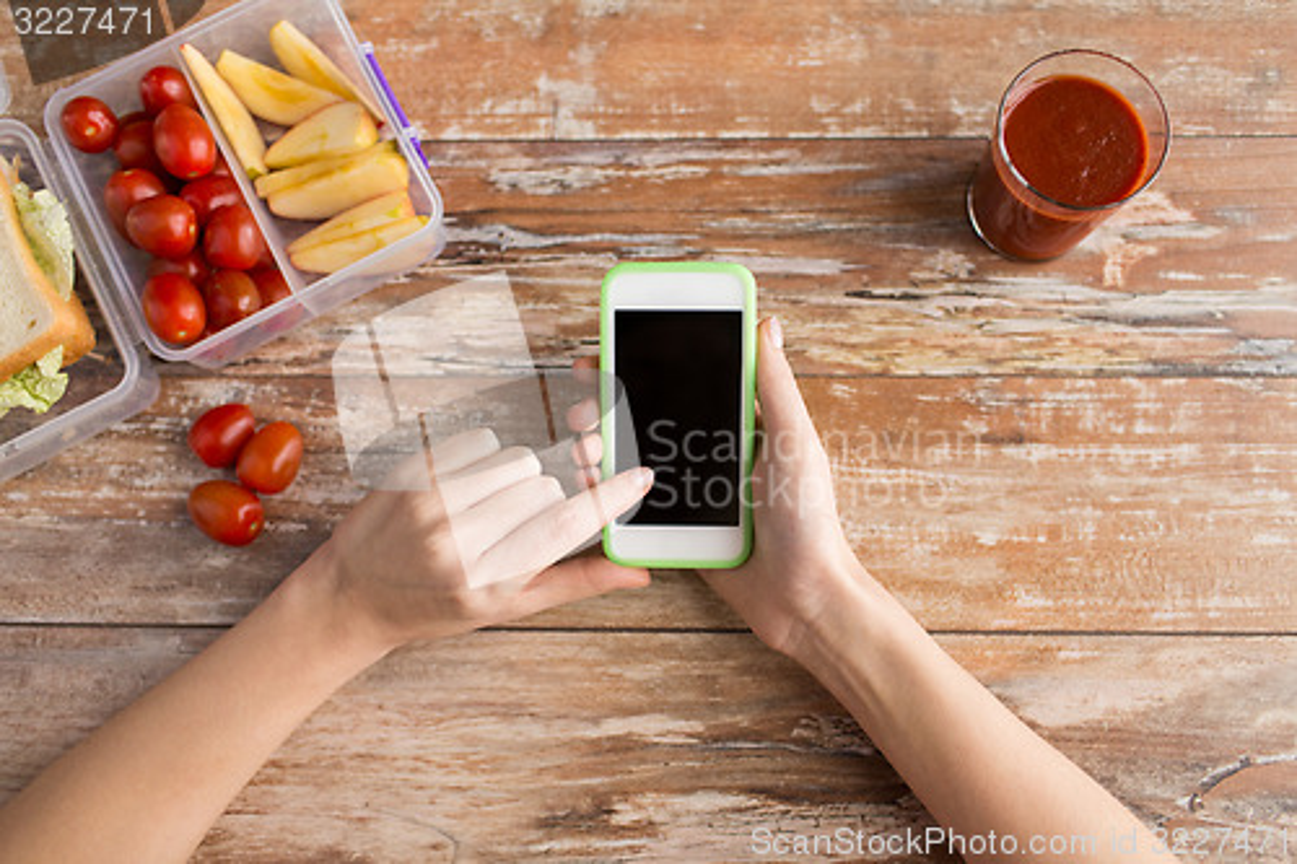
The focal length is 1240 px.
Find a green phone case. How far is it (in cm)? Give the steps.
Pixel: (745, 406)
Endpoints: (683, 263), (696, 566)
Apparent size = √((696 - 683)² + (566 - 263)²) = 303 px
Physical size ≈ 12.7 cm
Depth = focal length · physical size / apparent size = 1240 · 12.7 / 303 = 52.0 cm
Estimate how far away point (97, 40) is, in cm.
58.0
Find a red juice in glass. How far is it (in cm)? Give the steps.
Pixel: (1067, 154)
Endpoints: (992, 247), (1134, 71)
Apparent size = √((1134 - 992)² + (247 - 71)²) = 226 px
Physical size ≈ 9.5 cm
Depth = focal length · physical size / apparent size = 1240 · 9.5 / 226 = 52.1 cm
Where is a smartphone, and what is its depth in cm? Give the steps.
Pixel: (680, 408)
Endpoints: (675, 263), (686, 566)
Apparent size = √((686 - 675)² + (566 - 263)²) = 303 px
Physical size ≈ 12.7 cm
Depth = focal length · physical size / apparent size = 1240 · 12.7 / 303 = 52.0 cm
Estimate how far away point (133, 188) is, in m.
0.54
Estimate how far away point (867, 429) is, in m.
0.56
